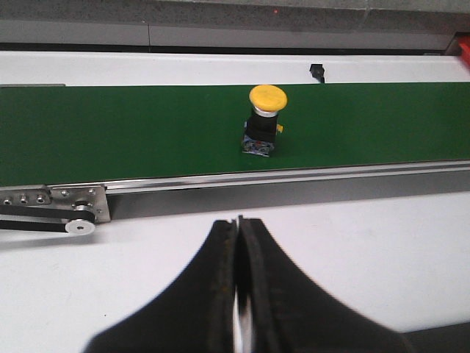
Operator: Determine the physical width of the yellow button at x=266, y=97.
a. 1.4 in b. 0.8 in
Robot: a. 1.4 in
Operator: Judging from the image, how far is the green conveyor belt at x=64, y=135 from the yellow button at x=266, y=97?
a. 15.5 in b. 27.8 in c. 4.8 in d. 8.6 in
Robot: d. 8.6 in
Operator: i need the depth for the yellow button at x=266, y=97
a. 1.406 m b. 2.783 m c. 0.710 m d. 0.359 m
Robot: d. 0.359 m
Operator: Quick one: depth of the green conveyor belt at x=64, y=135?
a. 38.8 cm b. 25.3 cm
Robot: a. 38.8 cm
